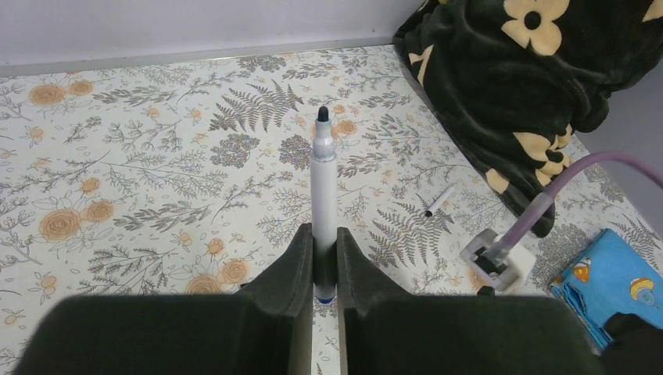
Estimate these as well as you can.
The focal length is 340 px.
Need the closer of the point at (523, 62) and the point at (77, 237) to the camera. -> the point at (77, 237)
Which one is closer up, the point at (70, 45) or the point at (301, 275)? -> the point at (301, 275)
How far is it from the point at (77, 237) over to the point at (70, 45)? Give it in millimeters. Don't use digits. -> three hundred three millimetres
